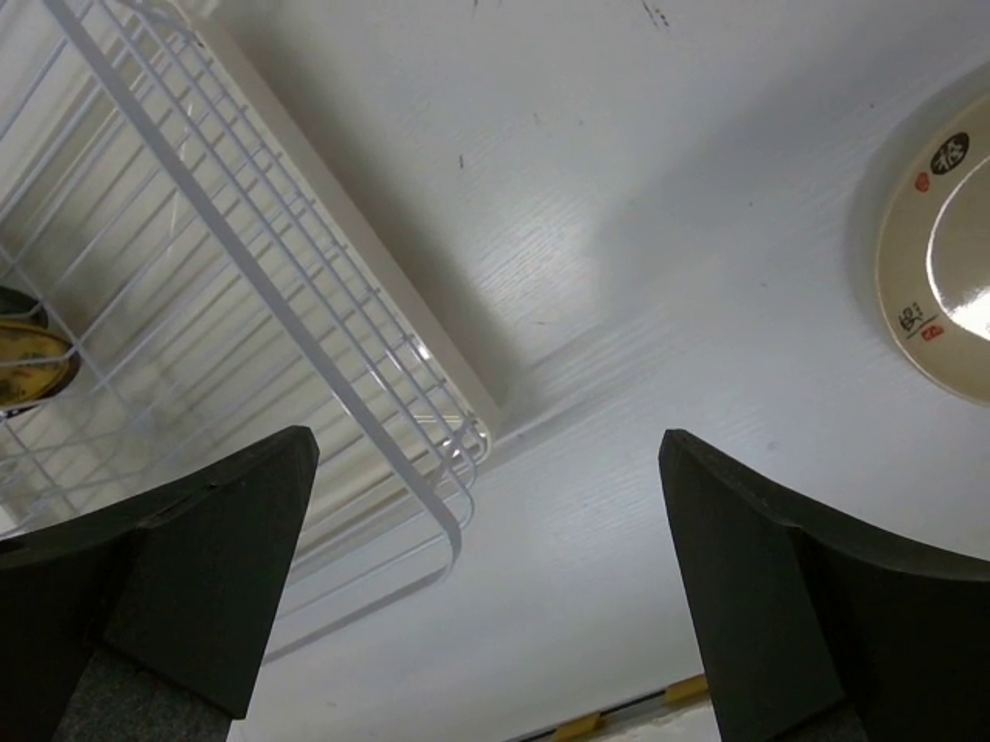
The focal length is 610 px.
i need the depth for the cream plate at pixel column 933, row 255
approximately 27.5 cm
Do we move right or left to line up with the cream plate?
right
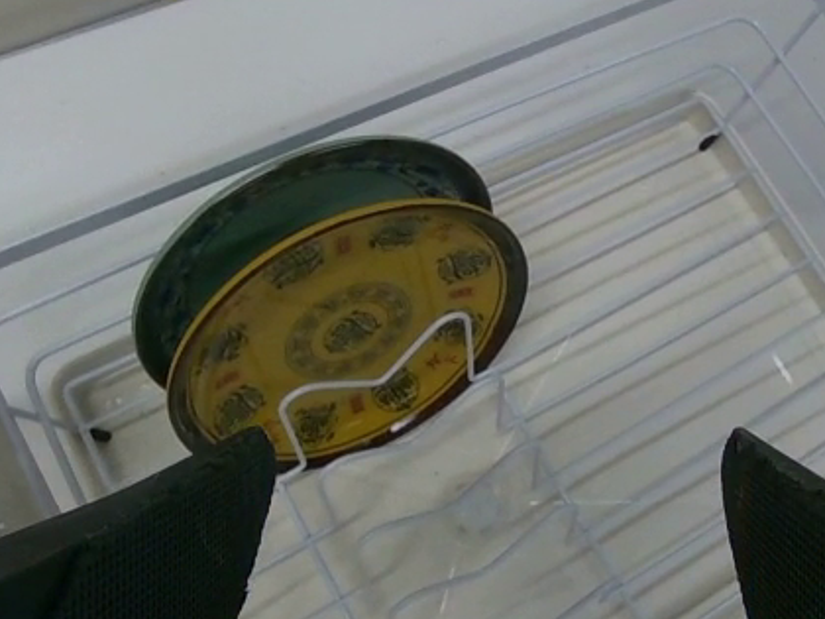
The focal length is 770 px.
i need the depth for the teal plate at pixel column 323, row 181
approximately 26.2 cm
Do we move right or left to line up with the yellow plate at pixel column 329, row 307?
left
